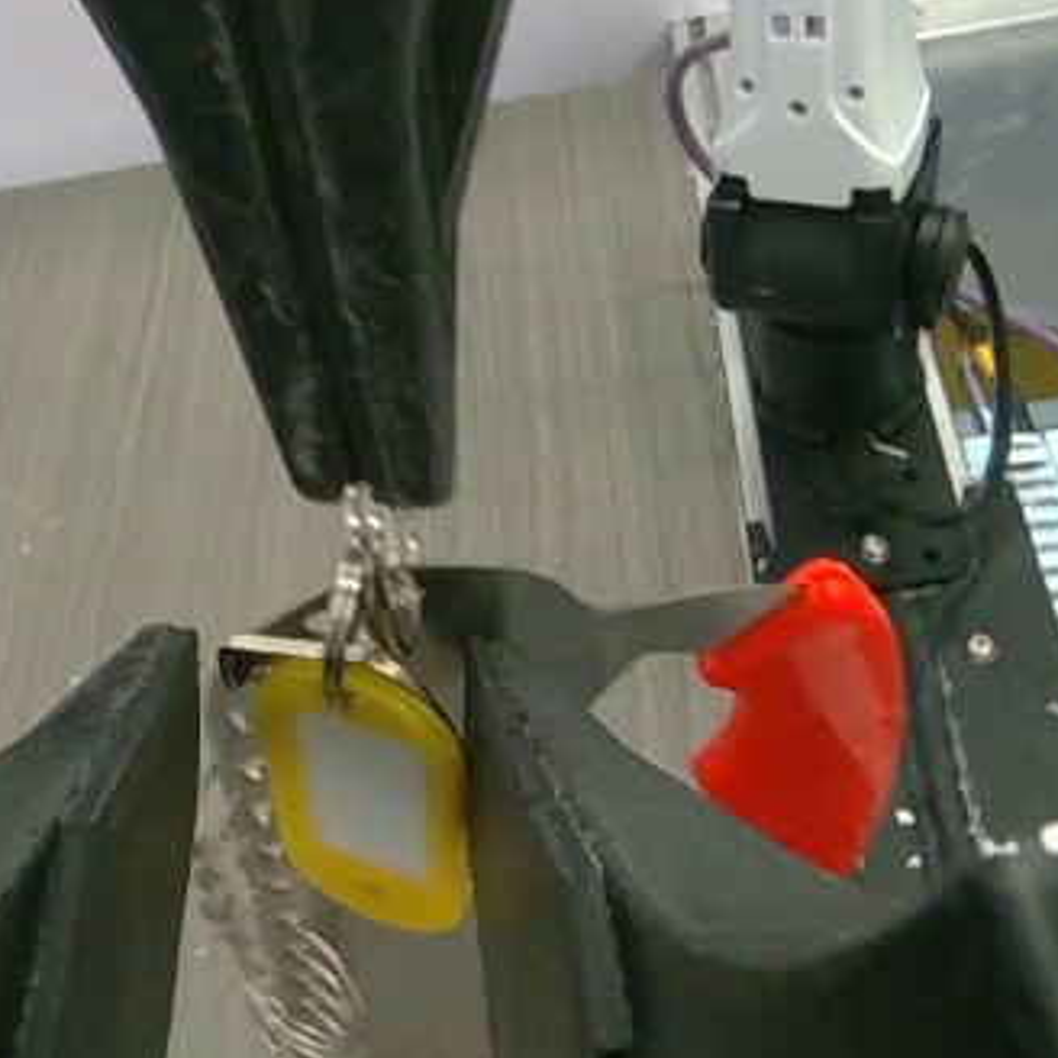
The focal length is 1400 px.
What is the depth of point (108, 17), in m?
0.100
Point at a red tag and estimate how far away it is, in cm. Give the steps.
Pixel: (798, 762)
Opposite edges: (733, 711), (904, 722)
Span in the image = sqrt((904 - 733)**2 + (722 - 711)**2) = 171 px
Physical span ~ 2.1 cm
Depth = focal length * physical span / span in the image = 1400 * 2.1 / 171 = 17.2 cm
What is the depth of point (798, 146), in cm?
45.8
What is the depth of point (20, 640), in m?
0.634
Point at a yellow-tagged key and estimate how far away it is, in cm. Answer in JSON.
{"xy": [362, 756], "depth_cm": 13.8}
